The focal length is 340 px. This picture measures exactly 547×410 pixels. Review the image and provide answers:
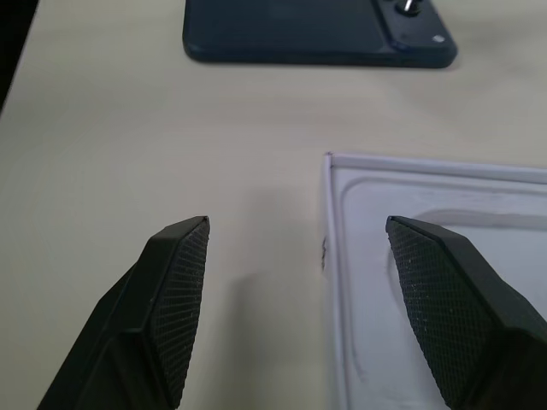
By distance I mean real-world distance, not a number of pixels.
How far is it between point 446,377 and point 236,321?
2.68 inches

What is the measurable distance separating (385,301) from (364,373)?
0.085 feet

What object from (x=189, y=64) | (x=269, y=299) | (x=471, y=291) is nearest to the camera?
(x=471, y=291)

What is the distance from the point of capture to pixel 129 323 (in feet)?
0.188

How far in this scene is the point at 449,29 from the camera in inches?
9.23

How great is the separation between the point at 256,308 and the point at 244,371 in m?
0.021

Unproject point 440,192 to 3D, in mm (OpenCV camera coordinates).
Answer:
(73, -5, 143)

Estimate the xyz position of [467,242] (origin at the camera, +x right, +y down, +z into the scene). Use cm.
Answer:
(4.4, 0.8, 7.4)

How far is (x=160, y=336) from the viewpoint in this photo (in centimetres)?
6.1

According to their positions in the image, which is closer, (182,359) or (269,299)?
(182,359)

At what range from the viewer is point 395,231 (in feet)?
0.322

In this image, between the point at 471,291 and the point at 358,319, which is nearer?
the point at 471,291

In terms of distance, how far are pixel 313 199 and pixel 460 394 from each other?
0.294ft

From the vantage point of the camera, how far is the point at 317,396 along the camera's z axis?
10.5 cm

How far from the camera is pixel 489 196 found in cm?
14.5

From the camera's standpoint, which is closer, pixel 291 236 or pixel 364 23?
pixel 291 236

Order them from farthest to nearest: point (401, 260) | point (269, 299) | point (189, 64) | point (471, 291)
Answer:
point (189, 64) > point (269, 299) > point (401, 260) > point (471, 291)

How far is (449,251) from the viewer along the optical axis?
71mm

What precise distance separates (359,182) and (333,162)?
0.014 m

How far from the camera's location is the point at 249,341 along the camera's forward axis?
114 millimetres

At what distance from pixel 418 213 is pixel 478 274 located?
0.075 meters

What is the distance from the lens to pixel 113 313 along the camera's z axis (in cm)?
6.0

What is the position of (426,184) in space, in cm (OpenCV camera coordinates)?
(6.7, -0.9, 14.4)
